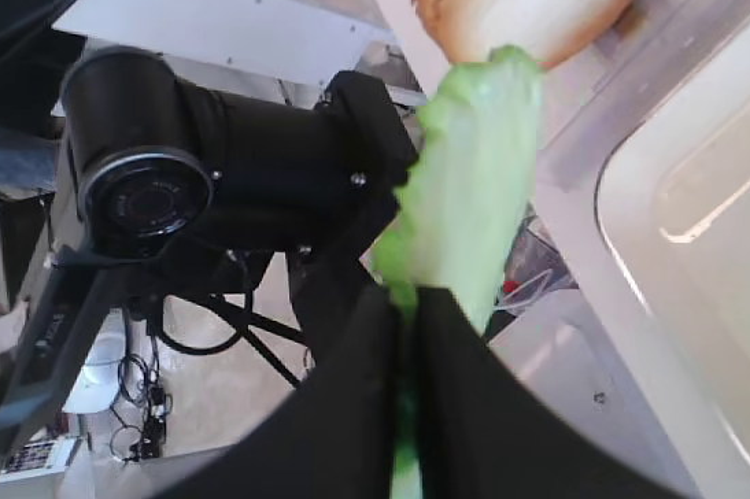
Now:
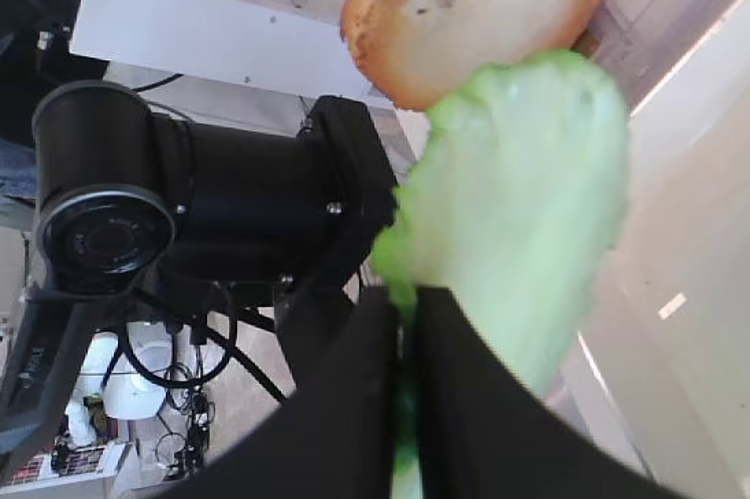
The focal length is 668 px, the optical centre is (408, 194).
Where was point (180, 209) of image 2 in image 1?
[216, 174]
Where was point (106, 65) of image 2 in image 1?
[83, 42]
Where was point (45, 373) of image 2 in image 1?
[62, 342]
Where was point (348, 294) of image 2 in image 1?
[364, 264]
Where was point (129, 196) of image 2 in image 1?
[172, 159]
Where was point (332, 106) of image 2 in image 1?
[351, 81]
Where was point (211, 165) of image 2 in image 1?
[244, 132]
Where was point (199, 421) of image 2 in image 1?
[156, 413]
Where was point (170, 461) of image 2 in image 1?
[125, 454]
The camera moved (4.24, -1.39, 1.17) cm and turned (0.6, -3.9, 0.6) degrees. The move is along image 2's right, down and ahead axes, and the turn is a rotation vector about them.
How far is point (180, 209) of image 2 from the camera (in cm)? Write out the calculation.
Same point in image 1: (216, 174)
Lens distortion: small
Without the rotation = (216, 174) rotated by (-0.6, 3.9, -0.6) degrees = (264, 183)
Disparity in x = 264 - 180 = 84 px
Pixels from centre = 264 - 408 = -144 px
Depth = (focal length * move right - pixels from centre * move ahead) / disparity = (668 * 4.24 - (-144) * 1.17) / 84 = (2832.32 - (-168.48)) / 84 = 3000.8 / 84 = 35.7 cm
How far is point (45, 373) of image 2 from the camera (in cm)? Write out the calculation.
Same point in image 1: (62, 342)
Lens distortion: small
Without the rotation = (62, 342) rotated by (-0.6, 3.9, -0.6) degrees = (119, 348)
Disparity in x = 119 - 45 = 74 px
Pixels from centre = 119 - 408 = -289 px
Depth = (focal length * move right - pixels from centre * move ahead) / disparity = (668 * 4.24 - (-289) * 1.17) / 74 = (2832.32 - (-338.13)) / 74 = 3170.45 / 74 = 42.8 cm
